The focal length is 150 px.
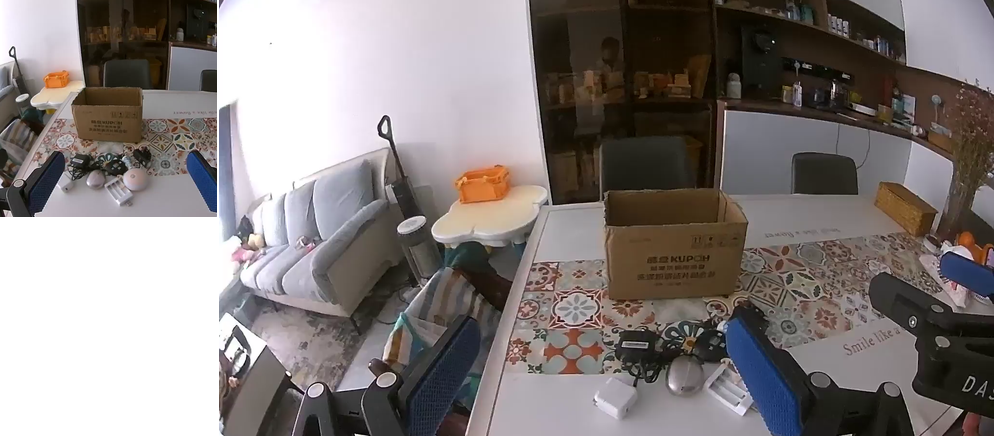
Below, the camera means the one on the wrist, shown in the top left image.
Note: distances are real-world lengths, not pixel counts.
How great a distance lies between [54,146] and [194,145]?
1.722ft

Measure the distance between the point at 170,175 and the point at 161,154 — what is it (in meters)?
0.09

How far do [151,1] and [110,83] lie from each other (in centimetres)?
87.9

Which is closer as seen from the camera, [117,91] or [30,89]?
[117,91]

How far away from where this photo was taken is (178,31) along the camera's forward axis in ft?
3.96

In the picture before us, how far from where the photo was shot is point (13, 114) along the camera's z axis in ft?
6.23

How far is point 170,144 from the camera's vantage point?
1.564 feet

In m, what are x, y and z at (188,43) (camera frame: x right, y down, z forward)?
(0.735, -0.629, 1.137)

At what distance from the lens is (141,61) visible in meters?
1.12

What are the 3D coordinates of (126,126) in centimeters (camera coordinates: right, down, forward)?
(5.8, 5.8, 46.9)

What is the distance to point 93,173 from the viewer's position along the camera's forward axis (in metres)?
0.39

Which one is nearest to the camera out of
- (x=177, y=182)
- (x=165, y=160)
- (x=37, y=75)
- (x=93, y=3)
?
(x=177, y=182)

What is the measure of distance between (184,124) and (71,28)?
1.64m

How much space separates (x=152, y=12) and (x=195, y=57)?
58.1cm

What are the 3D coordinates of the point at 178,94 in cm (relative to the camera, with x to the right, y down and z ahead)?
(41.5, -8.3, 79.5)

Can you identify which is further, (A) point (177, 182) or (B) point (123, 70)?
(B) point (123, 70)

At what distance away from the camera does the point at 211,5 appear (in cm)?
102.0

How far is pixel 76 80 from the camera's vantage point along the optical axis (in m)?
1.88

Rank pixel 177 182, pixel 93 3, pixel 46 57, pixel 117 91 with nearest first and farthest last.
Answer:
pixel 177 182 < pixel 117 91 < pixel 93 3 < pixel 46 57

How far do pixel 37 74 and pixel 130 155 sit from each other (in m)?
1.95

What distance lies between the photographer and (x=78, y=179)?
0.38 metres

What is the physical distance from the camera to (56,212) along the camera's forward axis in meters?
0.30

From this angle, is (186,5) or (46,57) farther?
(46,57)
